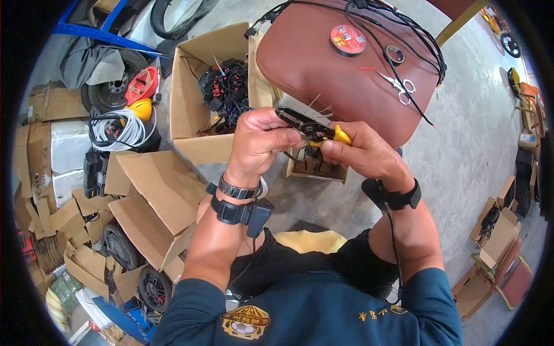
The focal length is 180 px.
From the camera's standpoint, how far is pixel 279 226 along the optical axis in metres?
0.867

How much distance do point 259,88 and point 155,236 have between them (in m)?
0.819

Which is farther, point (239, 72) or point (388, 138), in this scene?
point (239, 72)

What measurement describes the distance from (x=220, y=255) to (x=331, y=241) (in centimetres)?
40.6

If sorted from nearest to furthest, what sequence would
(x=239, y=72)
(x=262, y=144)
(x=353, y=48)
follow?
1. (x=262, y=144)
2. (x=353, y=48)
3. (x=239, y=72)

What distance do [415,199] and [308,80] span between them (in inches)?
10.87

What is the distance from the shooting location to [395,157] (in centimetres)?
21.5

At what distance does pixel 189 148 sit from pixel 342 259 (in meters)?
0.603

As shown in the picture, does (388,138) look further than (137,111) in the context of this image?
No

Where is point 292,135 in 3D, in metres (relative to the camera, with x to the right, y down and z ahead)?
(0.015, -0.052, 0.223)

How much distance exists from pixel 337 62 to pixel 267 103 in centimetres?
33.7

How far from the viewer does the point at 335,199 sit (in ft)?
2.591

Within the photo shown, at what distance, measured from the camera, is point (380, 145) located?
0.706 feet

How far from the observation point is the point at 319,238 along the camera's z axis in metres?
0.558

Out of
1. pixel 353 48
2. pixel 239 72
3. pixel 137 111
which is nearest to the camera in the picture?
pixel 353 48

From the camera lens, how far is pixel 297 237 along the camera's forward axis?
58.2cm

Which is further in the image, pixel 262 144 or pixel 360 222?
pixel 360 222

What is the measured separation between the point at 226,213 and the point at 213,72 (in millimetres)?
668

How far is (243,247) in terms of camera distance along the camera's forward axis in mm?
373

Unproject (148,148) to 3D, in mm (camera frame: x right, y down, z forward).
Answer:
(-724, -151, 754)

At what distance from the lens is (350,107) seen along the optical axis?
0.955 ft

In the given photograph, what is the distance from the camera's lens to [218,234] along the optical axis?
27.9cm

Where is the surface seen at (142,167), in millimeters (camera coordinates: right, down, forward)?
(-575, -35, 569)
